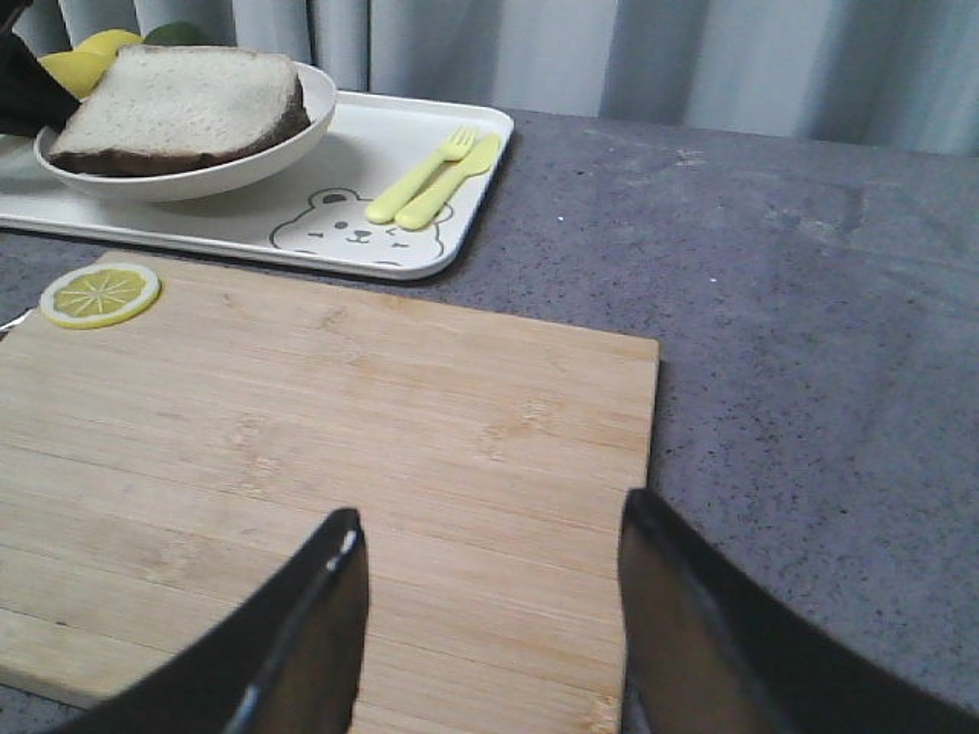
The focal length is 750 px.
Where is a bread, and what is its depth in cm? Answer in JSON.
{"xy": [172, 107], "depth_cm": 50.9}
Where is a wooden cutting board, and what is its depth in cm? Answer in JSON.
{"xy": [181, 439], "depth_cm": 33.3}
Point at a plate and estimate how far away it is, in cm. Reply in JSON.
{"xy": [225, 176], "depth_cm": 47.2}
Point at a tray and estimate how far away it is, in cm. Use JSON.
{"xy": [297, 217], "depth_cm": 51.2}
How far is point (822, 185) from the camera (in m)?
0.585
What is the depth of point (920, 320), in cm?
44.5
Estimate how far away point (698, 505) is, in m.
0.329
